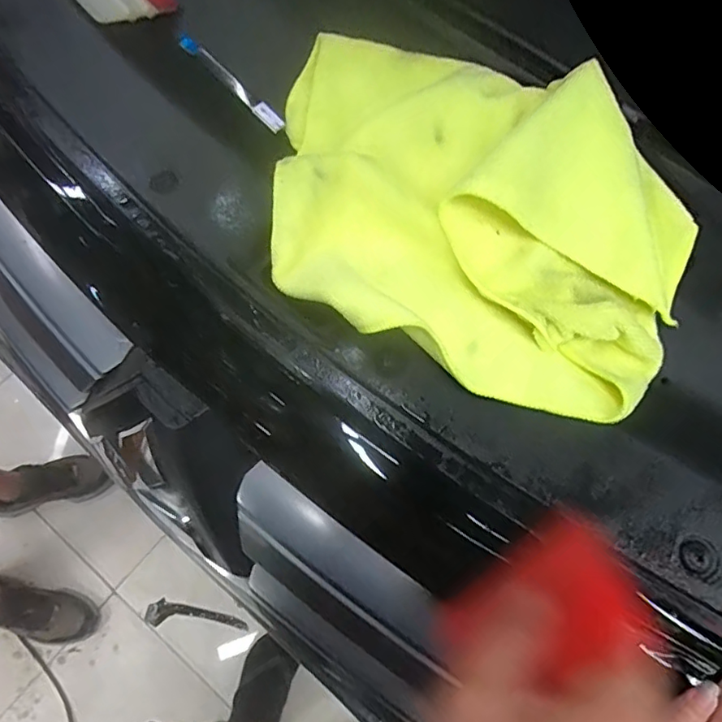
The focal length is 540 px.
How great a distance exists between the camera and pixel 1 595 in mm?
1107

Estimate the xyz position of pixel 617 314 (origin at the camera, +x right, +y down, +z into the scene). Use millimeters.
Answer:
(156, -28, 331)

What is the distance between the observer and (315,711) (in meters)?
1.208

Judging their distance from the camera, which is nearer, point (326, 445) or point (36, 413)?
point (326, 445)

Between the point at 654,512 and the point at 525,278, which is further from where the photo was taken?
the point at 525,278

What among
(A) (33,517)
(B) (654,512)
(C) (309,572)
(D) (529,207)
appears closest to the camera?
(B) (654,512)

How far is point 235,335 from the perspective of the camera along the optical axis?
1.152 feet

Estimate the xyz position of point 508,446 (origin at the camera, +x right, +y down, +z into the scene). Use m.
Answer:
(0.086, 0.050, 0.318)

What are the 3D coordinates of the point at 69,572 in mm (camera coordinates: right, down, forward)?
(-664, 483, 1236)

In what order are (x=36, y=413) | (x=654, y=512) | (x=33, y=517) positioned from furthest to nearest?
(x=36, y=413), (x=33, y=517), (x=654, y=512)

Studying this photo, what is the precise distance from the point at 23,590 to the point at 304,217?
3.841ft

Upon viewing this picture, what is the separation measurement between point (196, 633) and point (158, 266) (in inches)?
44.04

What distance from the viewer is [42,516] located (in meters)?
1.267

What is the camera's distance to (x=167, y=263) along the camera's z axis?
37.2 cm

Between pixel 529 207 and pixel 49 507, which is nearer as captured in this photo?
pixel 529 207

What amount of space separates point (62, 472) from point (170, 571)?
346 millimetres

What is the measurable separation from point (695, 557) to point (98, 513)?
1297 millimetres

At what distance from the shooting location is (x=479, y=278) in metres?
0.344

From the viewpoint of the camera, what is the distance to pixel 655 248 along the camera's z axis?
0.344 meters

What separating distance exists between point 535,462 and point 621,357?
0.312 ft

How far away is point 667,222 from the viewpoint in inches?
13.68

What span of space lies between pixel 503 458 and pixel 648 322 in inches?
5.34

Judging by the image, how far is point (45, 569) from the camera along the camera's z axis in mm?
1238
